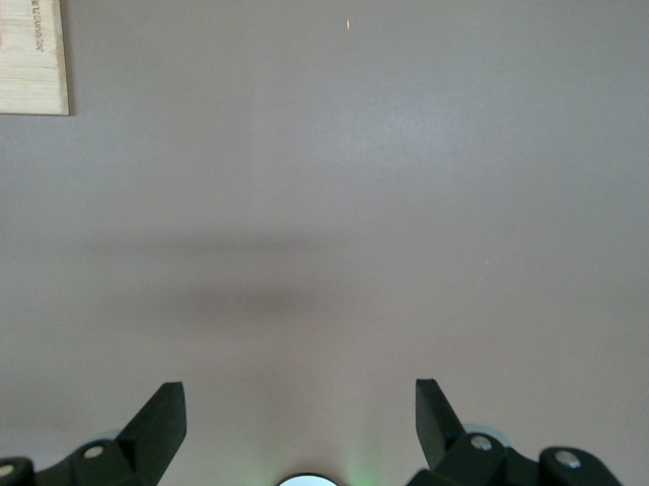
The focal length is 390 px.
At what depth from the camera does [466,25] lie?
0.557 meters

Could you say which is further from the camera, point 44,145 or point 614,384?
point 614,384

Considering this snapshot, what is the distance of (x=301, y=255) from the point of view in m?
0.620

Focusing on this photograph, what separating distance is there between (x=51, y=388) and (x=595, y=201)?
94.3 centimetres

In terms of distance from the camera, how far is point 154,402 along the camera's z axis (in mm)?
131

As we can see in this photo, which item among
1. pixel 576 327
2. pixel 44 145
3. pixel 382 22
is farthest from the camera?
pixel 576 327

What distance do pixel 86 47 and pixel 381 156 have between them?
46.3 centimetres

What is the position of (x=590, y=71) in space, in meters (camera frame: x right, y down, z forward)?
(0.384, -0.253, 0.565)

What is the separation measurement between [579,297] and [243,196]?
557mm

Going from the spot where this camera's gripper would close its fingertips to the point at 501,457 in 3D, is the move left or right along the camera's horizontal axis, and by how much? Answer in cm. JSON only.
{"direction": "right", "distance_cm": 5.5}

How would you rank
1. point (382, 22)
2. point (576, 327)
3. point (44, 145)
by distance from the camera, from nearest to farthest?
point (382, 22) < point (44, 145) < point (576, 327)

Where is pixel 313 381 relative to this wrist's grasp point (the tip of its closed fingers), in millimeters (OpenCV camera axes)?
(-11, 170, 494)

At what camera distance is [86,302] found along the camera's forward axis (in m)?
0.639

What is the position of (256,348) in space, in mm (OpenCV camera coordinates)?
(-117, 173, 649)

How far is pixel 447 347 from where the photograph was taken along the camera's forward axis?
2.113ft

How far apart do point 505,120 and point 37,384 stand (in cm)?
87.6

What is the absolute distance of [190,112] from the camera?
0.584 metres

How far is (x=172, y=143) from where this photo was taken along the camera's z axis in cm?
59.2

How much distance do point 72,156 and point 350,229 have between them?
0.442 m

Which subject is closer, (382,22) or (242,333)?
(382,22)

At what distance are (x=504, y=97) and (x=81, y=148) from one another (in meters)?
0.641

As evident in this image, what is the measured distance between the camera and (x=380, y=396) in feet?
2.169

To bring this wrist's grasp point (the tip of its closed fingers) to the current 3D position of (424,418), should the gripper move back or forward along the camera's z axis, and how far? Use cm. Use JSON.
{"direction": "back", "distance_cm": 2.5}

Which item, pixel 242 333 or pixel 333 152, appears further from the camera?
pixel 242 333

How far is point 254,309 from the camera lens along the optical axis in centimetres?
63.7

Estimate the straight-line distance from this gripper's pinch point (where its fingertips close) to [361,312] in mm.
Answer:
479

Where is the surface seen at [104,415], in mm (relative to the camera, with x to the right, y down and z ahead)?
(-386, 298, 675)
